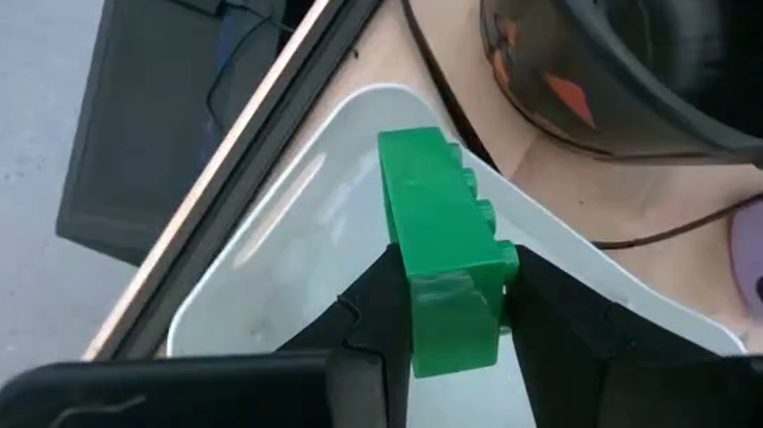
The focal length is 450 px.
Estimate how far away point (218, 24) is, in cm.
61.5
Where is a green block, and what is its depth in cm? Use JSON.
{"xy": [440, 240], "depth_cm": 9.3}
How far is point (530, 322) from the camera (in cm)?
8.5
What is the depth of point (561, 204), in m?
0.252
